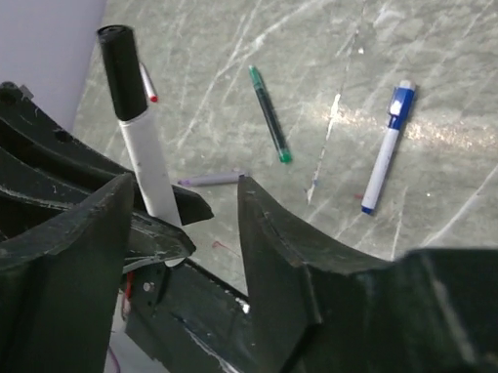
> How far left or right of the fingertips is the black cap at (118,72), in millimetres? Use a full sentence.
Relative to the jaws, the side-to-side position of the black cap at (118,72) is 20 millimetres left.
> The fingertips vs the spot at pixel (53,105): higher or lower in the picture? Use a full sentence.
In the picture, the fingertips appear lower than the spot at pixel (53,105).
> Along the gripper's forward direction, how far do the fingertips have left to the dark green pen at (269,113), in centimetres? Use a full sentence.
In the pointing direction, the distance still to close between the jaws and the dark green pen at (269,113) is 19.2 centimetres.
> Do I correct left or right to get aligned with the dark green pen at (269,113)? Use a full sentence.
The dark green pen at (269,113) lies to the gripper's right.
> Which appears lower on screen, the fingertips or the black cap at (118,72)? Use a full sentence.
In the picture, the fingertips appear lower than the black cap at (118,72).
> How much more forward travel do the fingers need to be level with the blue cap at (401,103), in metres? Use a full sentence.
Counting only the direction the gripper points, the blue cap at (401,103) is ahead of the jaw tips by 0.133 metres.
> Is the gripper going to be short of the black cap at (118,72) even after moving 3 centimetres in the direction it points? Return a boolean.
false
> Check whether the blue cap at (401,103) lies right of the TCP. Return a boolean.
true
